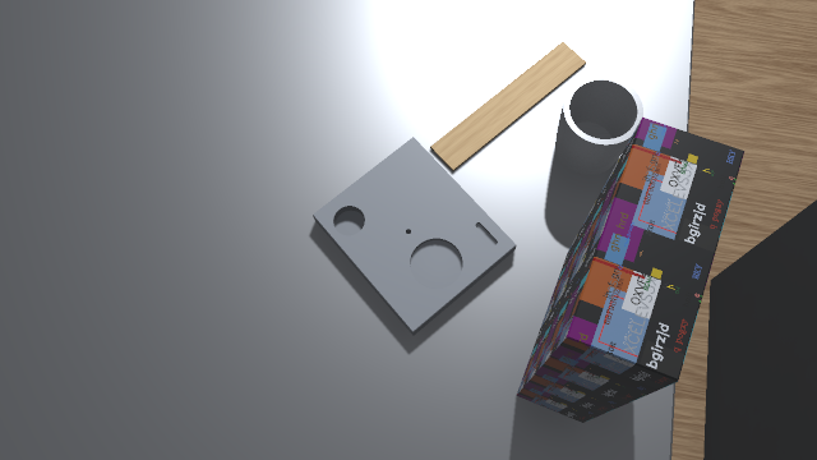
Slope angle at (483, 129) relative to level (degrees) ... 0 deg
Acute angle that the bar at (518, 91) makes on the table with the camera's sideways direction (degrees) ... 40 deg
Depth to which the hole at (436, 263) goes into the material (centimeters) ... 0.4 cm
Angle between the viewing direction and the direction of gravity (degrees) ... 20 deg
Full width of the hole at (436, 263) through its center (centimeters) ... 4.1 cm
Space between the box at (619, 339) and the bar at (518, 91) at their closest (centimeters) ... 11.2 cm
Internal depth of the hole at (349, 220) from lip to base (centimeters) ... 1.0 cm
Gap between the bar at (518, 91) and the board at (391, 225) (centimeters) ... 0.8 cm
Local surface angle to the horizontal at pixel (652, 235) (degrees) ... 0 deg
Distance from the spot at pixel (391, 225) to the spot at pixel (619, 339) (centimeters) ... 27.1 cm
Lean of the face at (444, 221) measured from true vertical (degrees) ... 90 deg
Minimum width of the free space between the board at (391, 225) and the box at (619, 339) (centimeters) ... 3.9 cm
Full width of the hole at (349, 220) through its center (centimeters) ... 2.5 cm
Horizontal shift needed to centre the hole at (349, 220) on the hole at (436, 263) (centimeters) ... 7.8 cm
